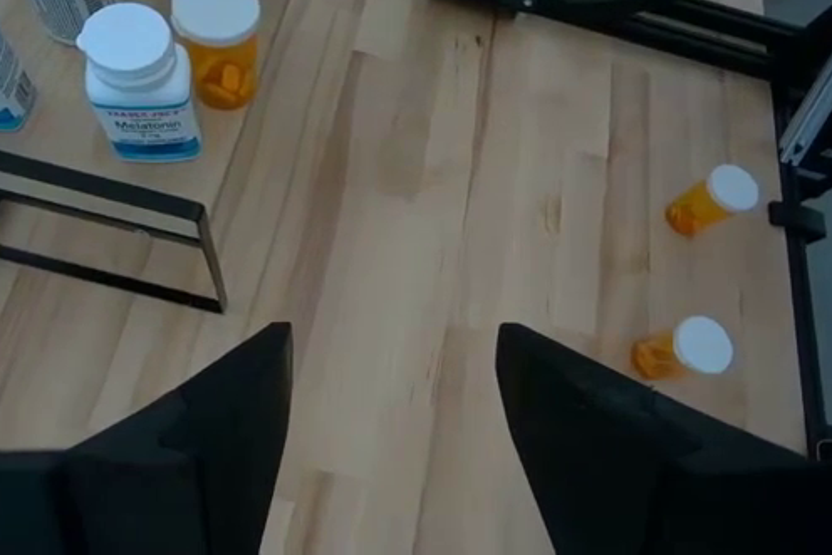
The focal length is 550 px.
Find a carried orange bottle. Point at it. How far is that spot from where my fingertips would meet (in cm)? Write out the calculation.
Where the fingertips would meet: pixel (404, 353), depth ≈ 11.0 cm
Carried orange bottle: pixel (725, 195), depth ≈ 47.5 cm
Forward = object depth - fingertip depth = 47.5 - 11.0 = 36.5 cm
Right of the fingertips ≈ 31.8 cm
Down from the fingertips ≈ -7.5 cm
Total distance = √(forward² + right² + down²) = √(36.5² + 31.8² + (-7.5)²) = 49.0 cm
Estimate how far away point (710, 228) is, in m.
0.541
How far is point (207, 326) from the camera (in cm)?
43.5
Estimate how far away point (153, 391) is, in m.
0.412
